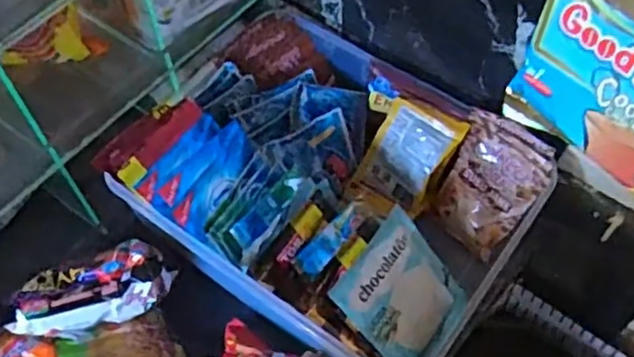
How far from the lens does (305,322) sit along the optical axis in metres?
0.49

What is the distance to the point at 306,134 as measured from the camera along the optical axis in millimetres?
603

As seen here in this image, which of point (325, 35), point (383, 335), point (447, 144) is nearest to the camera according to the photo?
point (383, 335)

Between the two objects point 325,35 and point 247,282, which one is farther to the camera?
point 325,35

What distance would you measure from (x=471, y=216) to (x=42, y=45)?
0.40 metres

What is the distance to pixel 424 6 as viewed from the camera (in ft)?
1.92

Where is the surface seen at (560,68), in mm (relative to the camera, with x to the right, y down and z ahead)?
(94, -42, 252)

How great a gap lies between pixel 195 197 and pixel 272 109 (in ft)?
0.45

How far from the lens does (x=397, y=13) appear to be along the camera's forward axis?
0.61 metres

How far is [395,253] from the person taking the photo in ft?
1.65

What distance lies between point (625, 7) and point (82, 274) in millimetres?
436

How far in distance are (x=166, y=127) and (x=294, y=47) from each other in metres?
0.17

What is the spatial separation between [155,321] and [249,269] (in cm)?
10.4

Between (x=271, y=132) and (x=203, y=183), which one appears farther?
(x=271, y=132)

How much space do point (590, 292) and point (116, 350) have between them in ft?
1.52

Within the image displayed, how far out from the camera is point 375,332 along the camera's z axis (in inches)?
19.28

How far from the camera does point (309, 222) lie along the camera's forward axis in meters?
0.53

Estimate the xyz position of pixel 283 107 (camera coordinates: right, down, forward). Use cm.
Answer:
(-3.1, -6.7, 61.7)

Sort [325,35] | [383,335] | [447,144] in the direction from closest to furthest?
1. [383,335]
2. [447,144]
3. [325,35]

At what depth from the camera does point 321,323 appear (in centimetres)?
49.5

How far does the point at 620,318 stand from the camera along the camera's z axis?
2.218 ft

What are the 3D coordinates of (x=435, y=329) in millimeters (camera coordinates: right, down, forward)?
(95, 121, 521)
